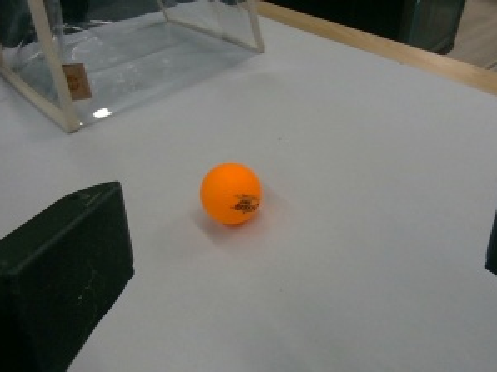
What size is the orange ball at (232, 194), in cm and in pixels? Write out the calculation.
Physical size ≈ 3.8 cm
Edge pixels: (200, 194), (261, 194)
Apparent size = 261 - 200 = 61 px
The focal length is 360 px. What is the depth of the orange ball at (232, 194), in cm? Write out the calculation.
Distance = focal length * physical size / apparent size = 360 * 3.8 / 61 = 22.4 cm
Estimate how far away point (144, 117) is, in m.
0.352
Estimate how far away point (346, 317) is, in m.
0.196
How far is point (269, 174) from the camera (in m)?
0.287
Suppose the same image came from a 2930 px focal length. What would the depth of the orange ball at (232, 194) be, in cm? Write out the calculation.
Distance = focal length * physical size / apparent size = 2930 * 3.8 / 61 = 182.5 cm
